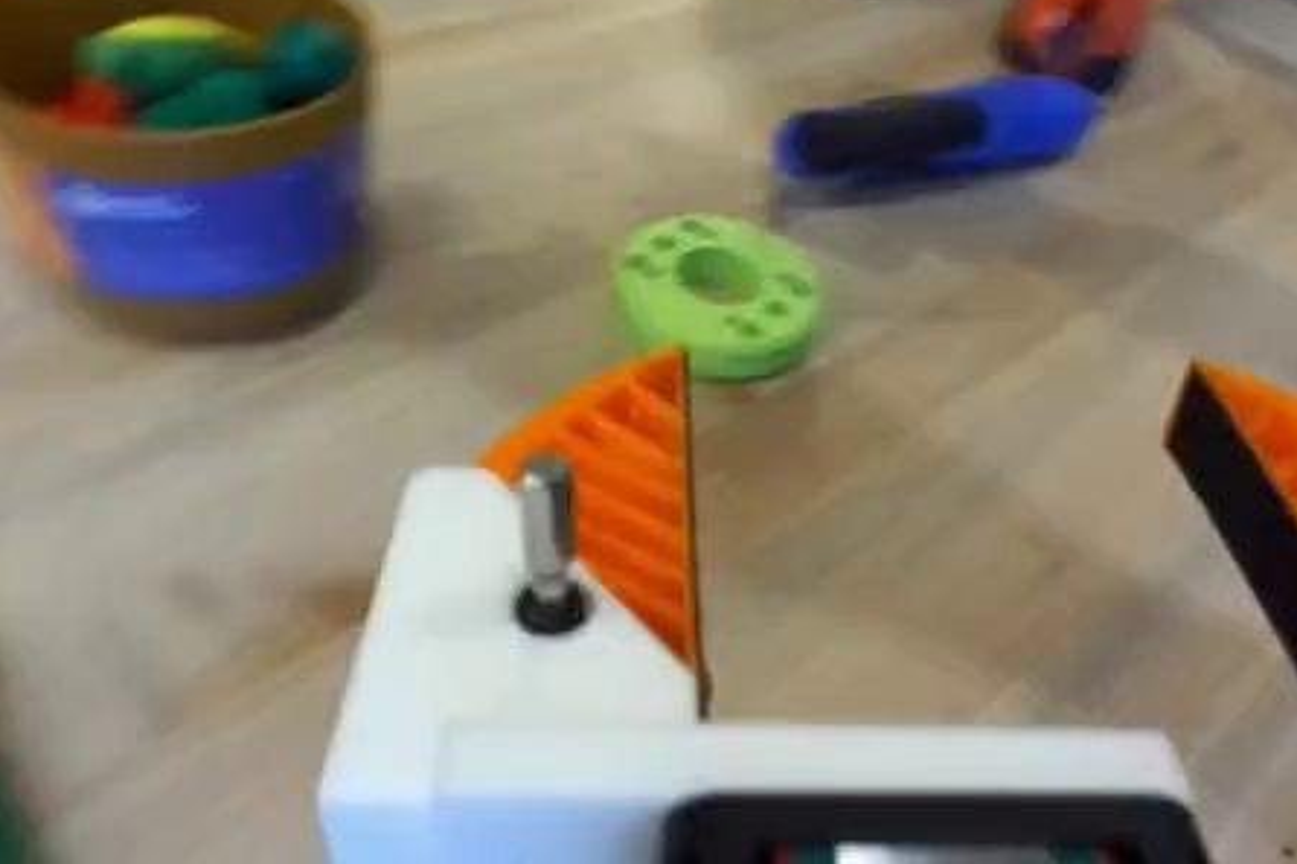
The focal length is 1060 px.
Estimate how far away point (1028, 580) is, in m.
0.374
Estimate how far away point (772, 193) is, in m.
0.530
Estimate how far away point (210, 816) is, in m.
0.273
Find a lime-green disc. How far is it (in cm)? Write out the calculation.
Location: (711, 280)
Edges: (617, 298), (821, 298)
Span in pixels = 821 - 617 = 204 px
Actual span ~ 8.4 cm
Depth = focal length * actual span / span in pixels = 1060 * 8.4 / 204 = 43.6 cm
